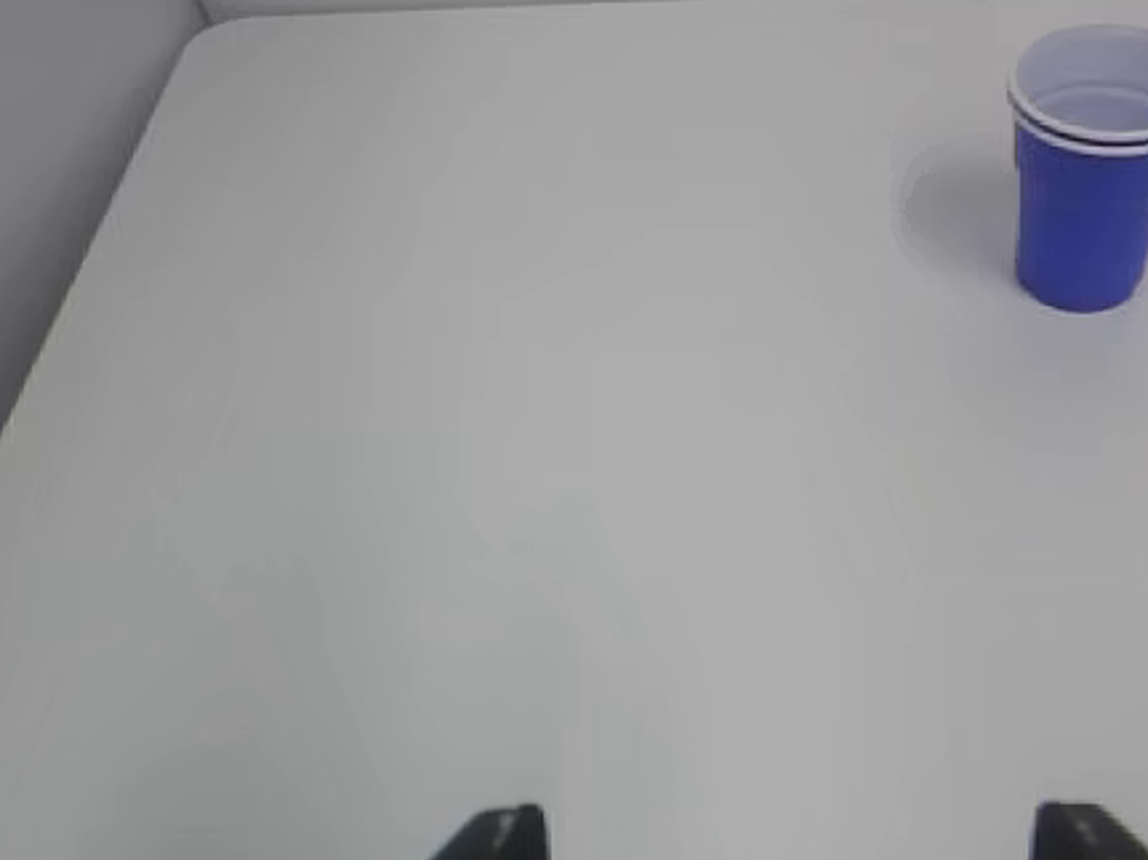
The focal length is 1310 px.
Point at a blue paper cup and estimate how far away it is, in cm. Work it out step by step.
Pixel: (1109, 99)
Endpoints: (1110, 27), (1110, 307)
Size in the image = 307 - 27 = 280 px
True size: about 10.3 cm
Distance = focal length * true size / size in the image = 1310 * 10.3 / 280 = 48.2 cm
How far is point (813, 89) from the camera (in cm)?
62.0
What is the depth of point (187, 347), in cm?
52.1
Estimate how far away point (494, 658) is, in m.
0.420
